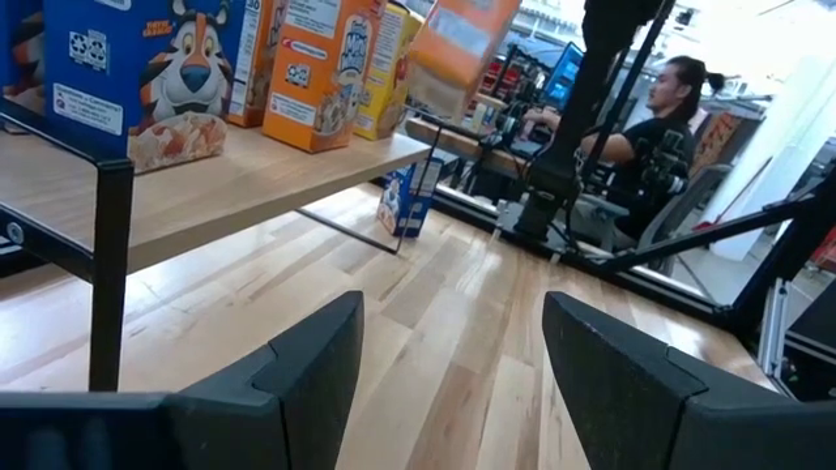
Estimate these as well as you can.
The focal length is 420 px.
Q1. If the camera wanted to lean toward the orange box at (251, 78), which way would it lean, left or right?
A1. left

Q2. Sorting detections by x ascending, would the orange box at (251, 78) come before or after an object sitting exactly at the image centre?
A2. before

